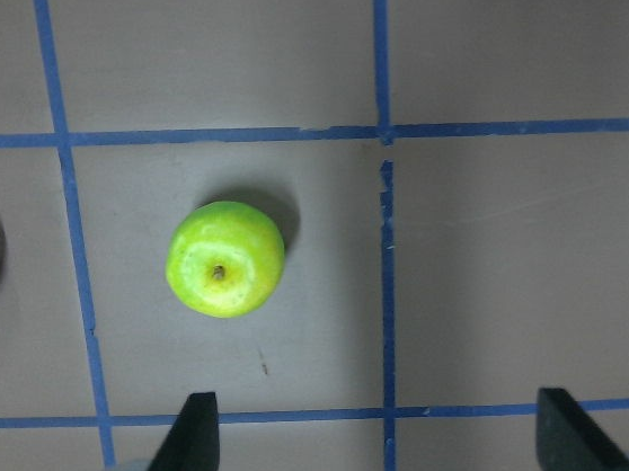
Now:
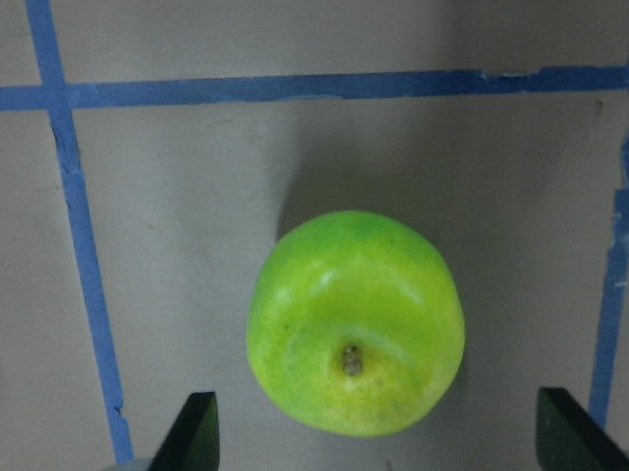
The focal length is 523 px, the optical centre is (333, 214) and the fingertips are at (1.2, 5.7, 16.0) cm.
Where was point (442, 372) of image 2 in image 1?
[268, 278]
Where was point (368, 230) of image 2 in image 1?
[228, 207]
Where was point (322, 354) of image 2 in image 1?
[202, 268]
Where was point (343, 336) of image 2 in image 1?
[212, 258]
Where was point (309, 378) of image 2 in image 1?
[195, 280]
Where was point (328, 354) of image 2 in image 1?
[205, 268]
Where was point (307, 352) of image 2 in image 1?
[194, 266]
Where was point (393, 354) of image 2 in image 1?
[240, 267]
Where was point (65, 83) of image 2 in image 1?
[68, 132]
